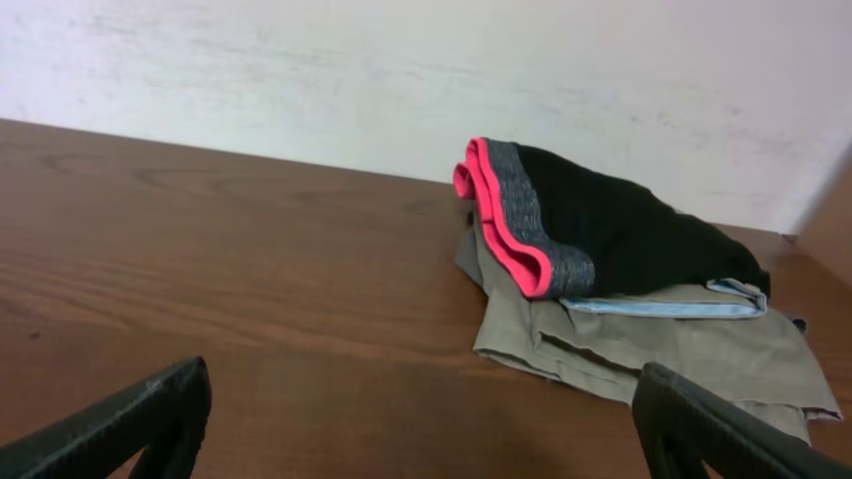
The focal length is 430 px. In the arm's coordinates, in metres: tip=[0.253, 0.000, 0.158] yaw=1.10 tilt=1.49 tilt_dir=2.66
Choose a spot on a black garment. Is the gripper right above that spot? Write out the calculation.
Black garment: pixel (652, 246)
Spot straight below the gripper: below the picture
Error right in the picture: about 0.210 m
Error up in the picture: about 0.260 m
Picture right, in the arm's axes = (cos(yaw), sin(yaw)) = (cos(1.10), sin(1.10)) = (0.454, 0.891)
Picture up, in the arm's axes = (-sin(yaw), cos(yaw)) = (-0.891, 0.454)
Move = error right * picture right + error up * picture up = 0.210 * (0.454, 0.891) + 0.260 * (-0.891, 0.454) = (-0.136, 0.305) m
Goal = tip + move = (0.253, 0.000) + (-0.136, 0.305) = (0.117, 0.305) m
Distance to move = sqrt((-0.136)^2 + 0.305^2) = 0.334 m
Lined up (within 0.02 m)? 0.334 >= 0.02, so no
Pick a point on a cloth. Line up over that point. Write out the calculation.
Cloth: pixel (587, 238)
Spot straight below the gripper: below the picture
Error right in the picture: about 0.151 m
Error up in the picture: about 0.262 m
Picture right, in the arm's axes = (cos(yaw), sin(yaw)) = (cos(1.10), sin(1.10)) = (0.454, 0.891)
Picture up, in the arm's axes = (-sin(yaw), cos(yaw)) = (-0.891, 0.454)
Move = error right * picture right + error up * picture up = 0.151 * (0.454, 0.891) + 0.262 * (-0.891, 0.454) = (-0.165, 0.253) m
Goal = tip + move = (0.253, 0.000) + (-0.165, 0.253) = (0.088, 0.253) m
Distance to move = sqrt((-0.165)^2 + 0.253^2) = 0.302 m
Lined up before the move (within 0.02 m)? 0.302 >= 0.02, so no
